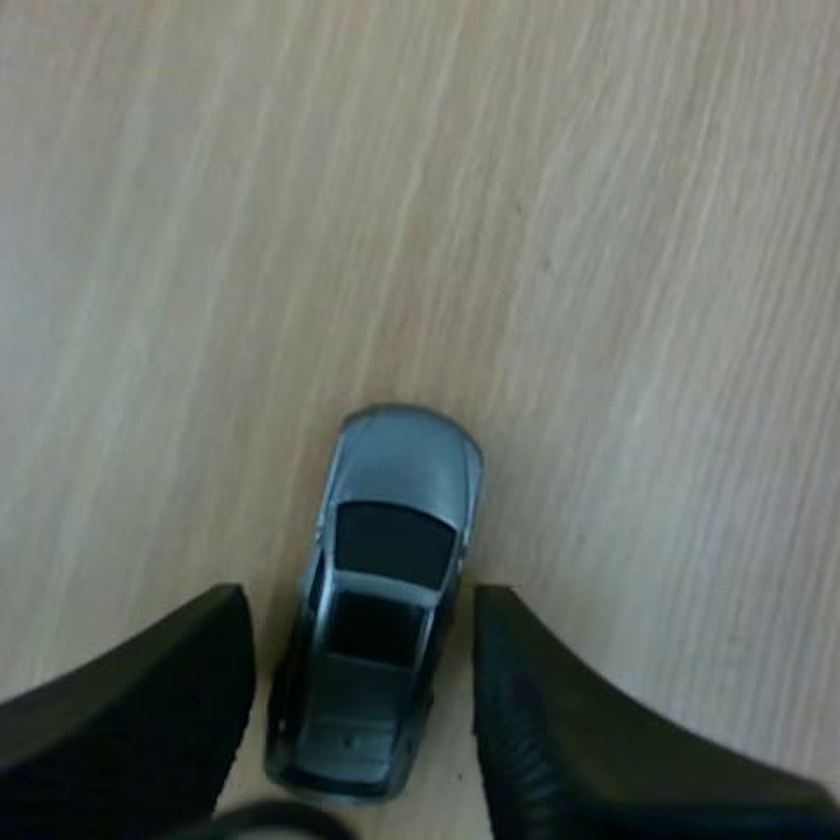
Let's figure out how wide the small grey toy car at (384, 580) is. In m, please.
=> Looks like 0.024 m.
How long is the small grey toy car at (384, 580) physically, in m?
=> 0.064 m end to end.
